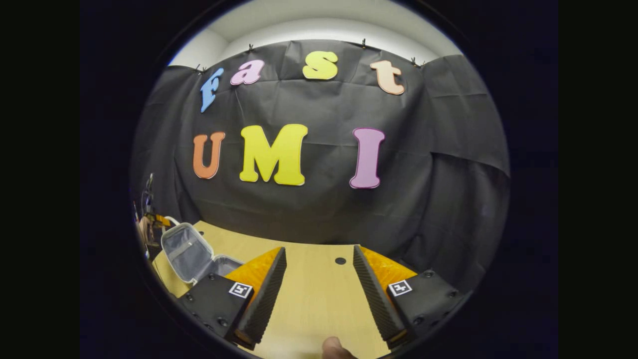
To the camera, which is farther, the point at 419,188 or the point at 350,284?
the point at 419,188

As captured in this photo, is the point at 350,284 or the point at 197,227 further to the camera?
the point at 197,227

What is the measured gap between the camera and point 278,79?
62.9 centimetres

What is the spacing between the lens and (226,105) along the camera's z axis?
68.4 centimetres

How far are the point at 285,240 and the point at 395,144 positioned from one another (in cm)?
80.2

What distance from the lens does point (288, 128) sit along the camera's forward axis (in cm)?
68.0

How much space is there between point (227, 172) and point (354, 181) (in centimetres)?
64.6

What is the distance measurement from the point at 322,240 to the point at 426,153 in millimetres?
803

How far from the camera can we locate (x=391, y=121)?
2.186 feet

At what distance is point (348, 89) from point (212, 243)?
1145 mm

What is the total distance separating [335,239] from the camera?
833 mm

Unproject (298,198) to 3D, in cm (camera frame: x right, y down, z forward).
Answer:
(-8.3, 2.0, 75.0)

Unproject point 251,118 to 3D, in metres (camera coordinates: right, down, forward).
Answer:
(-0.325, -0.425, 0.687)

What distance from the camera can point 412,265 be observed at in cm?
87.8

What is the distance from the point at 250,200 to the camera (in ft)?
2.543

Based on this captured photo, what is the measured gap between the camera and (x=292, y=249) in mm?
802

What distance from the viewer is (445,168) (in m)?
0.705

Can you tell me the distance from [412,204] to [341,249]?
48.6 centimetres

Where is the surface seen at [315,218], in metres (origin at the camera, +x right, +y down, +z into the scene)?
(-0.007, 0.135, 0.793)

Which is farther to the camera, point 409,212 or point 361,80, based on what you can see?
point 409,212

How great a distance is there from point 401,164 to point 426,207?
358 millimetres
